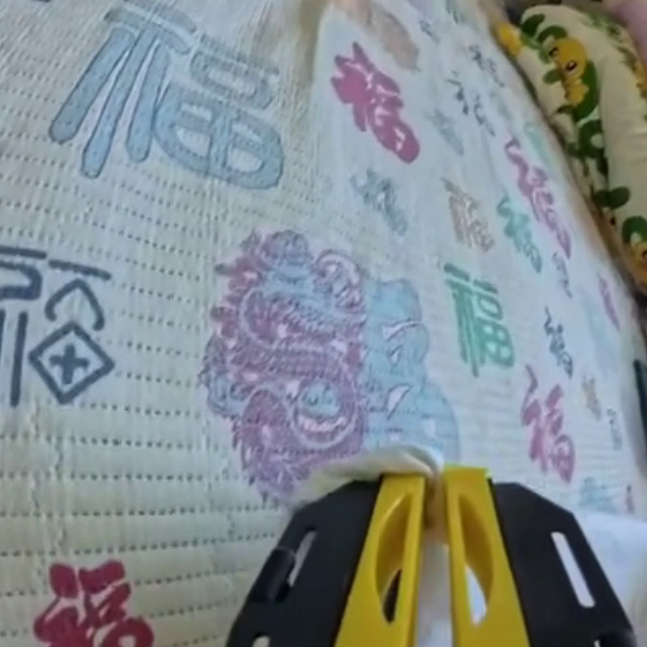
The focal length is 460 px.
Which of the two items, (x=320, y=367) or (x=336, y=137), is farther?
(x=336, y=137)

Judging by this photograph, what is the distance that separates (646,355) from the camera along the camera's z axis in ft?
3.62

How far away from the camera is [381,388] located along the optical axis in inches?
12.42

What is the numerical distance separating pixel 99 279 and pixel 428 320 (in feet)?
0.85

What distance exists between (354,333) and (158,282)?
0.450 ft

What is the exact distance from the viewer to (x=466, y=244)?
48.4cm

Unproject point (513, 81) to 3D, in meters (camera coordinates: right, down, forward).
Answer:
(0.415, -0.618, 1.005)

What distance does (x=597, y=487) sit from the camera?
509mm

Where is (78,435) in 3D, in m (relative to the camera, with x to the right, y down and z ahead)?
(-0.109, 0.041, 0.185)

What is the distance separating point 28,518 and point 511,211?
0.64 meters

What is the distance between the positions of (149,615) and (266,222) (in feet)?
0.78

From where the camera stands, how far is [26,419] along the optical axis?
0.572ft

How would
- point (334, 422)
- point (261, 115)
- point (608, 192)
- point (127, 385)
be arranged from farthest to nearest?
point (608, 192), point (261, 115), point (334, 422), point (127, 385)

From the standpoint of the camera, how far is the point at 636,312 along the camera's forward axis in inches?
47.06

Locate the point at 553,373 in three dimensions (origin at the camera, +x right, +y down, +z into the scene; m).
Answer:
(0.284, 0.053, 0.517)

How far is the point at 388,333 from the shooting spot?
345mm

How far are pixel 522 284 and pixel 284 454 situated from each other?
1.386 feet

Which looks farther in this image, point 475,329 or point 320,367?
point 475,329

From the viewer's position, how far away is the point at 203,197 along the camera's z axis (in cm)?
28.2

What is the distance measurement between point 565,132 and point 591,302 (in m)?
0.65

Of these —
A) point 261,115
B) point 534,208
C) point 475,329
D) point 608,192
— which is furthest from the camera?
point 608,192

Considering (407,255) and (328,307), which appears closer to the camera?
(328,307)

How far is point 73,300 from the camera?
20.7 centimetres
